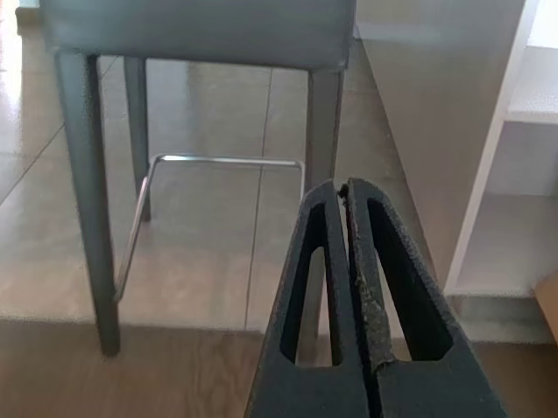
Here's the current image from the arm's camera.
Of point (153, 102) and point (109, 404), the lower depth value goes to point (109, 404).
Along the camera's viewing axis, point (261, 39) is 0.693 m out.
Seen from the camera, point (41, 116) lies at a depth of 1.768 m.
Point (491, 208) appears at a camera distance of 1.226 m.
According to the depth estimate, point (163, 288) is 1.146 m from the camera.
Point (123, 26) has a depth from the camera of 0.691 m.
